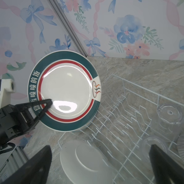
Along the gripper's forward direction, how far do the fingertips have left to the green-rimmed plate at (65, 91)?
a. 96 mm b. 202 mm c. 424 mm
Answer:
b.
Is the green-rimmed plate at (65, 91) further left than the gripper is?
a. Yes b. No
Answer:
a.
